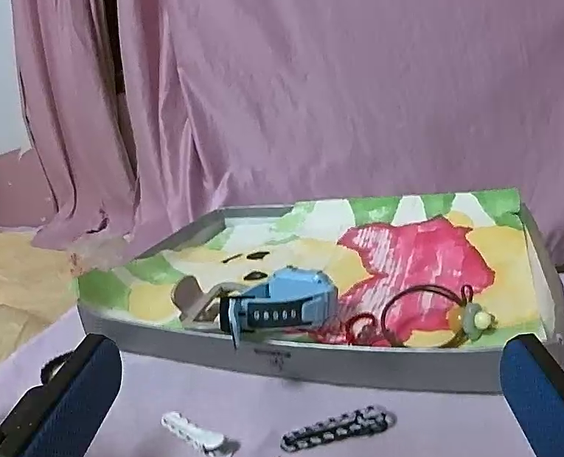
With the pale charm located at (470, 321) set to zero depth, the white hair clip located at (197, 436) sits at -3.8 cm.
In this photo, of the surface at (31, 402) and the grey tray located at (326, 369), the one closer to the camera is the surface at (31, 402).
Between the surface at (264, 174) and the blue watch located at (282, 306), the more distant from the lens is the surface at (264, 174).
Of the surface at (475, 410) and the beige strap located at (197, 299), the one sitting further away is the beige strap located at (197, 299).
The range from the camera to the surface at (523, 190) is 94.3 cm.
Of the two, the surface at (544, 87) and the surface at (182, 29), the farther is the surface at (182, 29).
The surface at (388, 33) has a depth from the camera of 97.3 cm.
